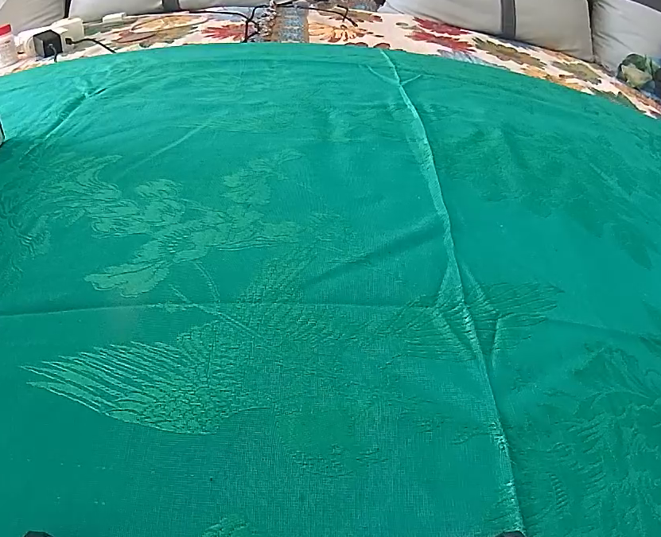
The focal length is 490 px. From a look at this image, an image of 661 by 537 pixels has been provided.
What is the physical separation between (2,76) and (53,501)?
50.1 cm

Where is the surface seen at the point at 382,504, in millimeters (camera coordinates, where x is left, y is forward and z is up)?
(-14, 111, -58)

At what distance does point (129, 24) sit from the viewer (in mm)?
896

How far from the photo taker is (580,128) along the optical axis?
1.193ft

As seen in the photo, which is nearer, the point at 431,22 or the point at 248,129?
the point at 248,129

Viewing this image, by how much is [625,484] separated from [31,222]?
257mm

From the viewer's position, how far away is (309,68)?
38.3 cm

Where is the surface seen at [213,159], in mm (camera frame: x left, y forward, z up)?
(58, 244, 58)

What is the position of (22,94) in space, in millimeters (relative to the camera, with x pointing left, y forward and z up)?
(259, 357, 175)

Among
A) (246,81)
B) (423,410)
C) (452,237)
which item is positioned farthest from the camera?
(246,81)

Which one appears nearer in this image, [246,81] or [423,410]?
[423,410]

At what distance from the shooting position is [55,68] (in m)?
0.411

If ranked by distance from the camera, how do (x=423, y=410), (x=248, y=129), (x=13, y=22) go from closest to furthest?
(x=423, y=410) → (x=248, y=129) → (x=13, y=22)

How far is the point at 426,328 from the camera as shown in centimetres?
16.1

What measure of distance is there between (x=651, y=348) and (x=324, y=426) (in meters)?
0.142

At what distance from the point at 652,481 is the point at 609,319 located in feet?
0.239

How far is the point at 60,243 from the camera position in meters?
0.184

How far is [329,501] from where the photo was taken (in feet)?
0.363

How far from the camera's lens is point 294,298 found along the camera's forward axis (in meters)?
0.166

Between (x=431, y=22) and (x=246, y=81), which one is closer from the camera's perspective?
(x=246, y=81)

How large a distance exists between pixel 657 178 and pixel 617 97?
665mm

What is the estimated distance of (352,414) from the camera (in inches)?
5.19

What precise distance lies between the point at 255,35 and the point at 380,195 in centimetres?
67.8
